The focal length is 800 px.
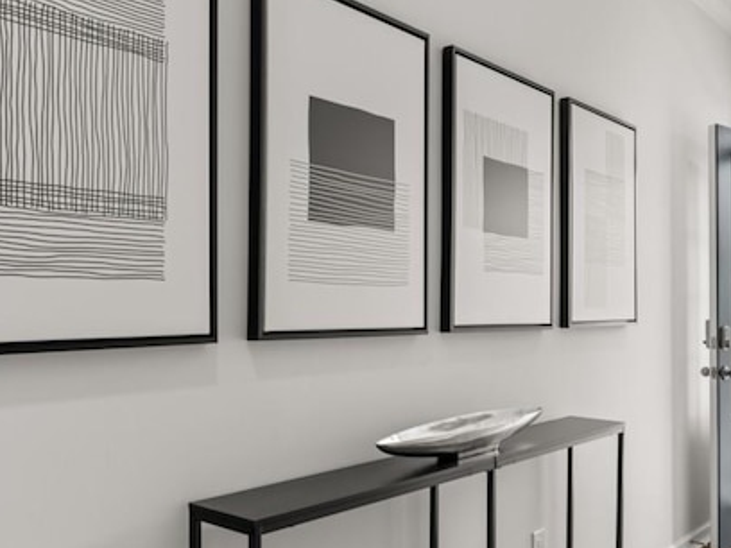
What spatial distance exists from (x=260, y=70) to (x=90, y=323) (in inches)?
25.4

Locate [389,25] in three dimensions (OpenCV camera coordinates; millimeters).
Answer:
(62, -621, 2020)

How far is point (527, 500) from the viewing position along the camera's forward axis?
258 centimetres

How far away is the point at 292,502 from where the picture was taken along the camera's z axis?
5.10ft

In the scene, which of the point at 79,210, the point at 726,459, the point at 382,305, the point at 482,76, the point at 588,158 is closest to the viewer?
the point at 79,210

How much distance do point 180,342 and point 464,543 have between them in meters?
1.20

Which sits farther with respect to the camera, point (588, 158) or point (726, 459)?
point (726, 459)

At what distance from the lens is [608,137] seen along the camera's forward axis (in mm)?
3036

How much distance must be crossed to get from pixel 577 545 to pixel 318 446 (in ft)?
4.73

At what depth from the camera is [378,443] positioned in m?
1.84

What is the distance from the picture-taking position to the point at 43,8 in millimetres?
1354

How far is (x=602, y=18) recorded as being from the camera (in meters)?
3.09

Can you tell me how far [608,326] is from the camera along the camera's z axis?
305cm

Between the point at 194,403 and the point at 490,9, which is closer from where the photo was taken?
the point at 194,403

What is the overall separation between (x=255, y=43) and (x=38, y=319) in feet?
2.42

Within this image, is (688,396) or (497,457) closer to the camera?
(497,457)

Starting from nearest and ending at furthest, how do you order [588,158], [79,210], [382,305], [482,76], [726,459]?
[79,210] < [382,305] < [482,76] < [588,158] < [726,459]

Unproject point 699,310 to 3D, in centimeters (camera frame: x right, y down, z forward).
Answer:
(166, 18, 393)

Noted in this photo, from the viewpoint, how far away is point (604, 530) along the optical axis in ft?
9.87

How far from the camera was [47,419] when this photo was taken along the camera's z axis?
137 centimetres

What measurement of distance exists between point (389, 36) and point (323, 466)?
1071mm

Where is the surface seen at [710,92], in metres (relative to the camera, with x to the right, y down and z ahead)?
(1.78, -0.94, 4.09)

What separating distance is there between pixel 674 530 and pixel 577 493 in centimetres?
105
